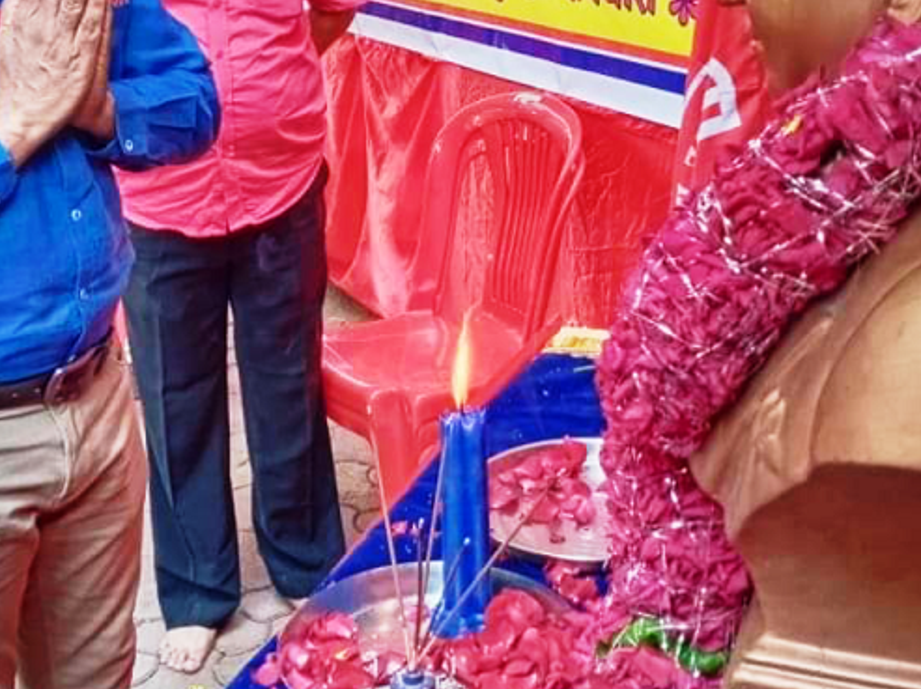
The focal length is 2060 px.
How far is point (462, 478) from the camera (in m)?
1.92
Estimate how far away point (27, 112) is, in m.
1.94
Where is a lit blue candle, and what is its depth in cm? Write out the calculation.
Pixel: (464, 525)
Edge pixels: (462, 635), (466, 409)
Apparent span = √((466 - 462)² + (635 - 409)²) = 226 px
Real span ≈ 20.9 cm
Distance = focal length · real span / apparent span = 2060 · 20.9 / 226 = 190.5 cm
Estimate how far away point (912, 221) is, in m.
1.58
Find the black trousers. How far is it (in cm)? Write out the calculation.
Pixel: (200, 404)
Edge pixels: (223, 622), (234, 236)
Apparent span = √((234 - 223)² + (622 - 236)²) = 386 px
Real span ≈ 59.4 cm
Distance = focal length · real span / apparent span = 2060 · 59.4 / 386 = 317.0 cm
